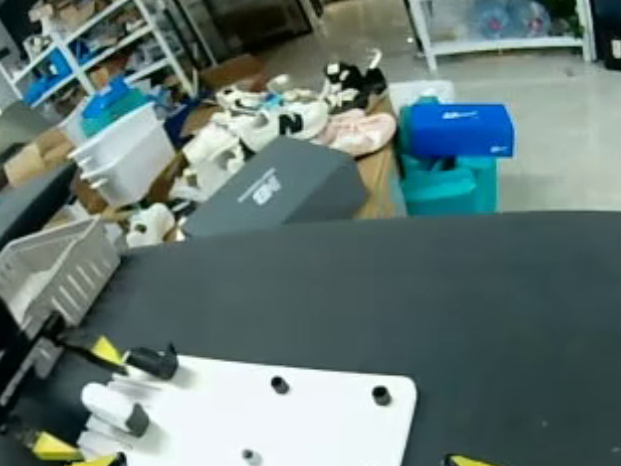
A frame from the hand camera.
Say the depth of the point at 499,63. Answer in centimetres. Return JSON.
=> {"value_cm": 263.9}
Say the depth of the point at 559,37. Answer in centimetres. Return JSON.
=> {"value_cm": 236.6}
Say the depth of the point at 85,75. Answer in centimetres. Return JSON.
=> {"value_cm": 360.7}
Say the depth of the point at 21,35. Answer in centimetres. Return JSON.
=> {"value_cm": 384.7}
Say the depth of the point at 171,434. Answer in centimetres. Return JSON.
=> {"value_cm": 30.3}
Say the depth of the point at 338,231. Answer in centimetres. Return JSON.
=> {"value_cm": 44.6}
